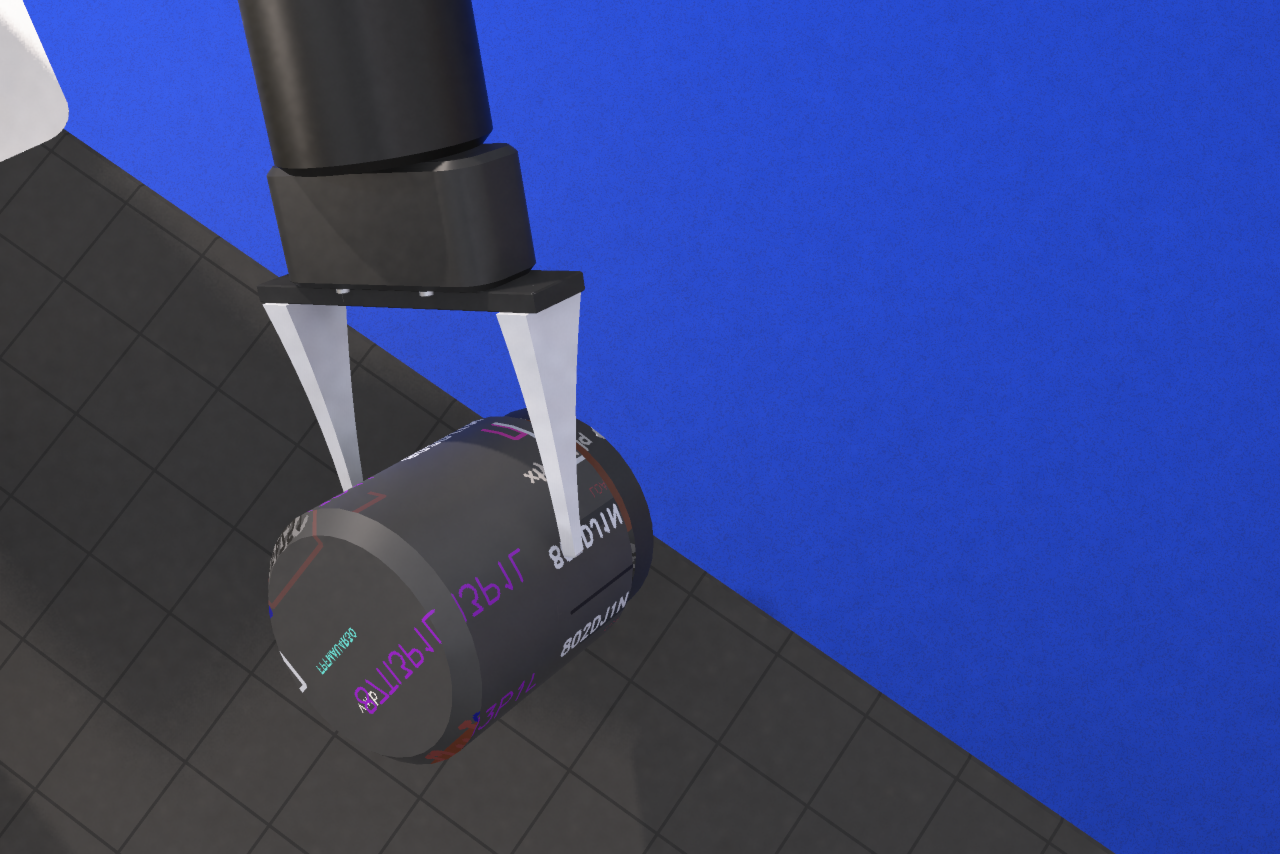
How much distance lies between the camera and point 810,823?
54.9 cm

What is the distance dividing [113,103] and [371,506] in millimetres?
1174

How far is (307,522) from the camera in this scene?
0.42 m

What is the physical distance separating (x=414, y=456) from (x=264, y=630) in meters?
0.16

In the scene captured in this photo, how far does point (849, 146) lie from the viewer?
141.4 centimetres

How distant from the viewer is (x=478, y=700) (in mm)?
406

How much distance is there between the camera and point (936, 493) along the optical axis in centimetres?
133.8

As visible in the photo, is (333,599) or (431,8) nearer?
(431,8)

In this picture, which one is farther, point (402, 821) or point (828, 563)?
point (828, 563)

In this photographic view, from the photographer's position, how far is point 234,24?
145.1 cm

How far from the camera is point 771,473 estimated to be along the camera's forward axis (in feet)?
4.41

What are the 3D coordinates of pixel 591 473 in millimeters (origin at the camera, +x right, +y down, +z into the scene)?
(-16, 15, 455)

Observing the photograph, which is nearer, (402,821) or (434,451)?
(434,451)

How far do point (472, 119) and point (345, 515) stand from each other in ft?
0.39

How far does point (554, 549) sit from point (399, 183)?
0.390 feet

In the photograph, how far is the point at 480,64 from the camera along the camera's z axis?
1.327 feet

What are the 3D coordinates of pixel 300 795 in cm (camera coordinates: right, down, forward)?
(-13.3, 14.4, 55.3)
